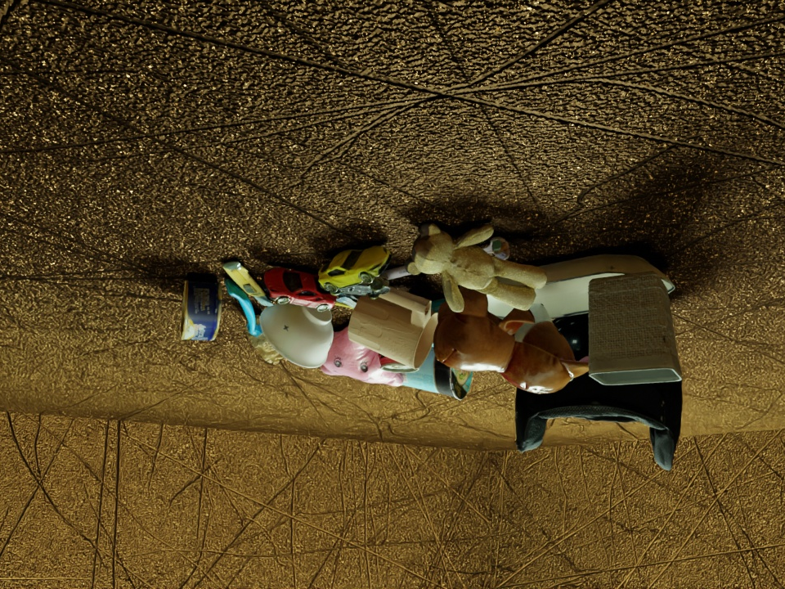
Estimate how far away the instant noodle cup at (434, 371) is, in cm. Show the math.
Edge pixels: (404, 373), (470, 390)
Actual size ≈ 12.3 cm
Size in pixels = √((470 - 404)² + (390 - 373)²) = 68 px
Focal length ≈ 750 px
Distance from the camera = focal length × actual size / size in pixels = 750 × 12.3 / 68 = 135.7 cm
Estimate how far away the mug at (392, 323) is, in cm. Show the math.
Edge pixels: (353, 309), (431, 347)
Actual size ≈ 11.9 cm
Size in pixels = √((431 - 353)² + (347 - 309)²) = 87 px
Distance from the camera = focal length × actual size / size in pixels = 750 × 11.9 / 87 = 102.6 cm
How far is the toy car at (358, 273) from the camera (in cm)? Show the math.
Edge pixels: (318, 271), (381, 271)
Actual size ≈ 7.5 cm
Size in pixels = 381 - 318 = 63 px
Distance from the camera = focal length × actual size / size in pixels = 750 × 7.5 / 63 = 89.3 cm
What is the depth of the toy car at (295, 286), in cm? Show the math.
Edge pixels: (265, 285), (336, 297)
Actual size ≈ 9.4 cm
Size in pixels = √((336 - 265)² + (297 - 285)²) = 72 px
Distance from the camera = focal length × actual size / size in pixels = 750 × 9.4 / 72 = 97.9 cm
